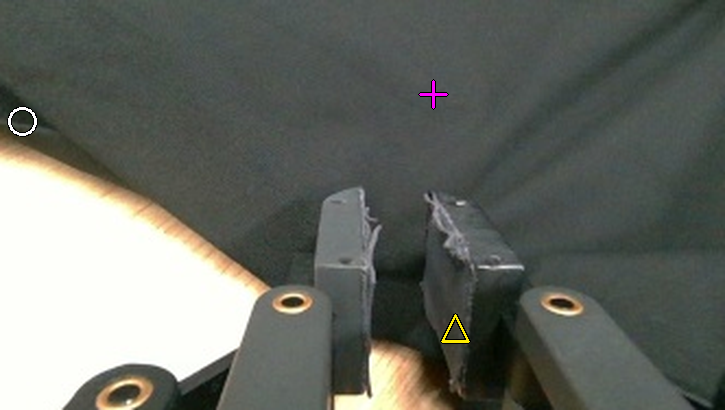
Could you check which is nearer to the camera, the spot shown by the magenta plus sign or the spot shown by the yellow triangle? The spot shown by the yellow triangle.
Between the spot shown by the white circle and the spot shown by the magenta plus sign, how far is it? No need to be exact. 4 inches.
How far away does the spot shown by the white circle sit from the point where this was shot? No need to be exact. 4 inches.
